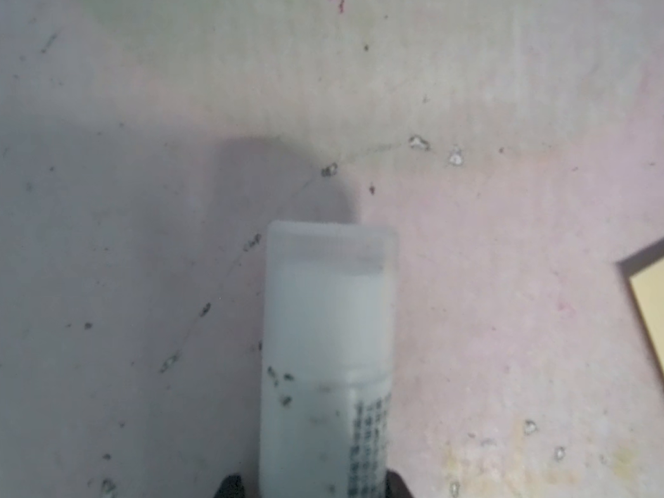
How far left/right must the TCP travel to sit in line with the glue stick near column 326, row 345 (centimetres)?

0.4 cm right

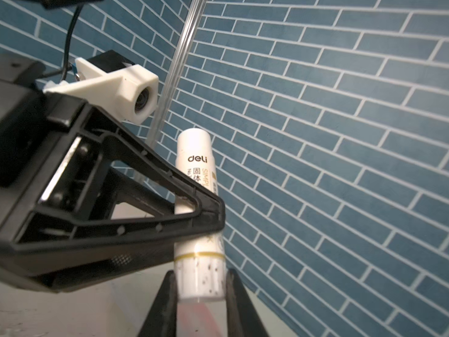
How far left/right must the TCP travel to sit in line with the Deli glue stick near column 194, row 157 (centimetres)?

0.1 cm left

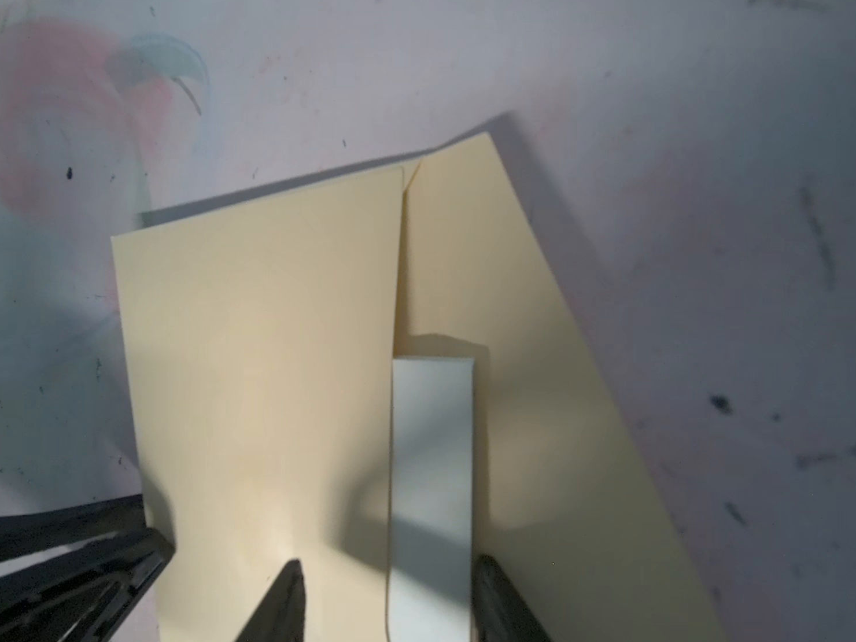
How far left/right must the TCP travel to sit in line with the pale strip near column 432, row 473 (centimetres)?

1.3 cm right

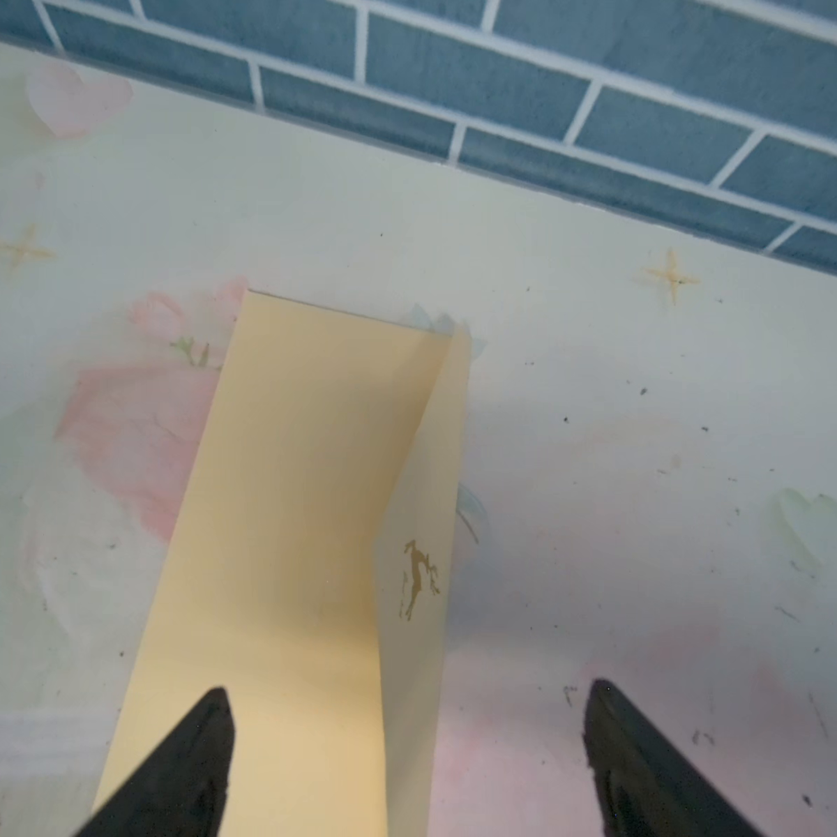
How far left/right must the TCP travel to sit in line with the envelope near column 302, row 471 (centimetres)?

4.1 cm left

